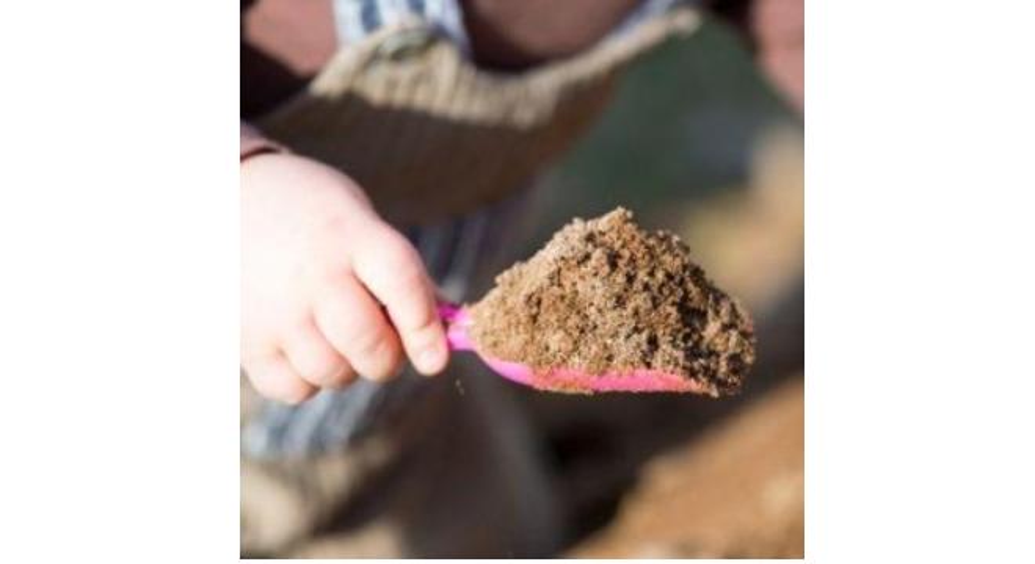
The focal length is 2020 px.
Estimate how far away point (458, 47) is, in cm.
71.8
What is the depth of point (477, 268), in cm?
84.5
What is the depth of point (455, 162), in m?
0.770
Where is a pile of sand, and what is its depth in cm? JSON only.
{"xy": [615, 309], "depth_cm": 56.9}
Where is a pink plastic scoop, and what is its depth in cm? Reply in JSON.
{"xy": [559, 375], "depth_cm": 57.9}
